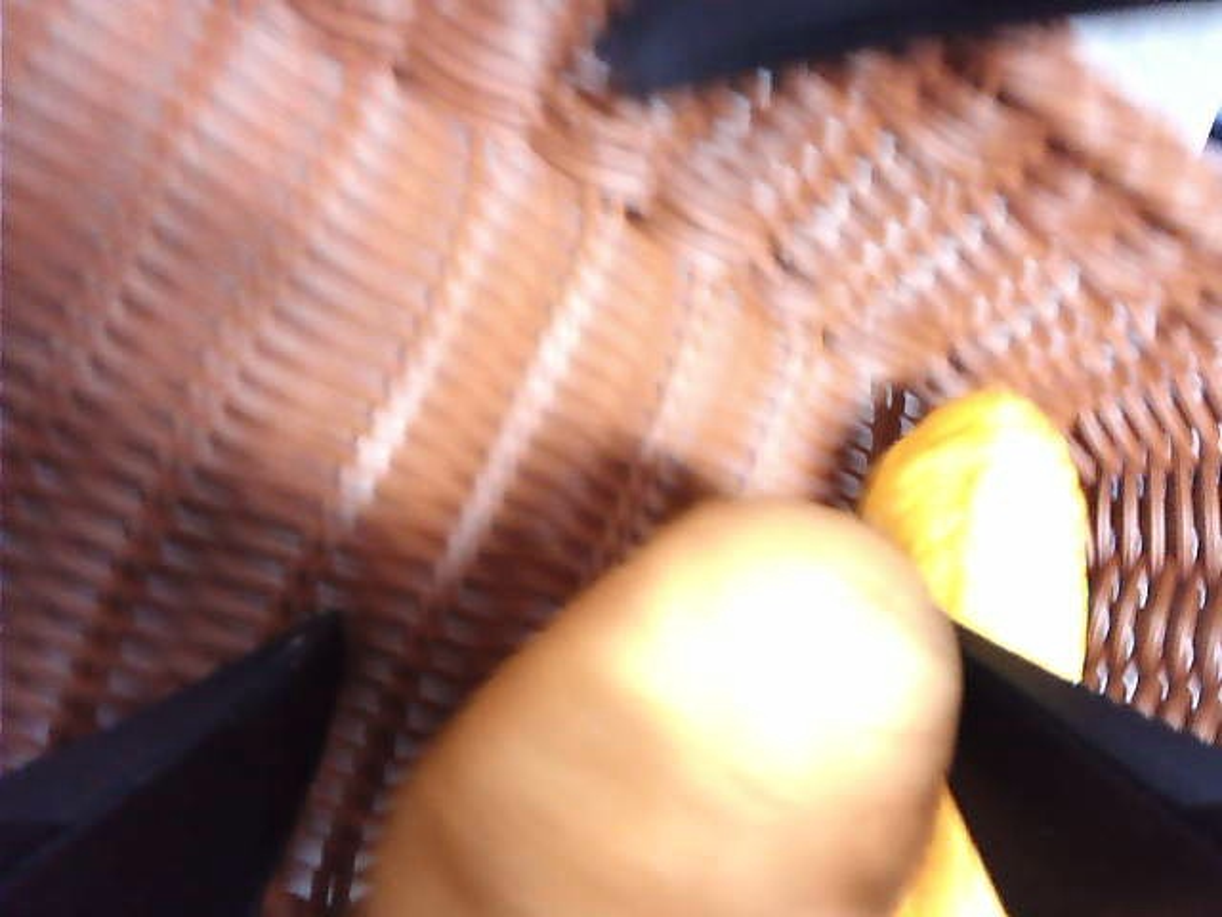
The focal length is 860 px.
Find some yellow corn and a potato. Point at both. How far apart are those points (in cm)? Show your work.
Yellow corn: pixel (993, 518), depth ≈ 13.8 cm
Potato: pixel (726, 765), depth ≈ 8.6 cm
Gap across the image ≈ 5.3 cm
Depth gap = 13.8 - 8.6 = 5.2 cm
Distance = √(gap across the image² + depth gap²) = √(5.3² + 5.2²) = 7.4 cm
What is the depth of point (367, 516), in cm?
13.5
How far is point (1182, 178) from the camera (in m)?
0.128
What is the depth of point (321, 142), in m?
0.132
